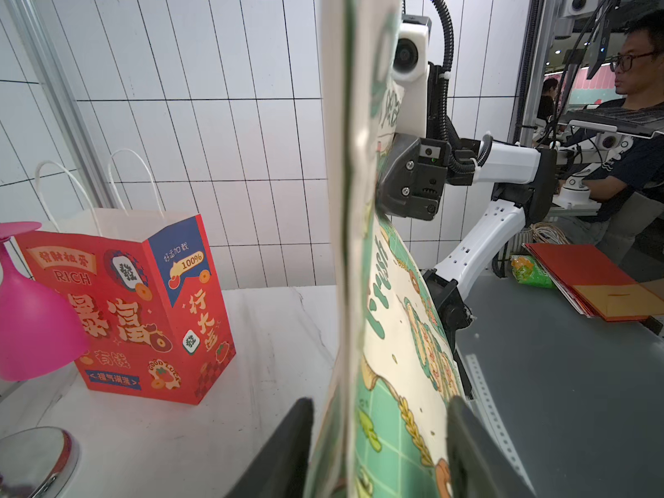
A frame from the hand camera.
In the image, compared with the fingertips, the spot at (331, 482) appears lower.
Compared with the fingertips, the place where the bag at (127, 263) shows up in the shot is higher.
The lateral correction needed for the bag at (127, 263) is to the left.
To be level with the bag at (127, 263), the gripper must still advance 250 mm.
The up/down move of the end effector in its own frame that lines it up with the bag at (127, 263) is 88 mm down.
